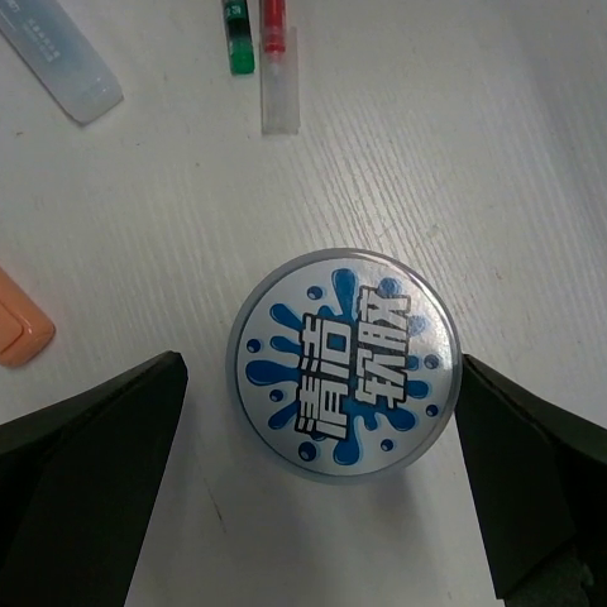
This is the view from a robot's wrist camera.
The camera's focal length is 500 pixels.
How far should the hand move laterally to line up with the light blue marker?
Answer: 10.7 cm to the left
Which side of the fingers is the red-marked pen on, and how far over?
Answer: 2.0 cm to the left
Determine the axial distance between the fingertips and the light blue marker.
Answer: Approximately 11.5 cm
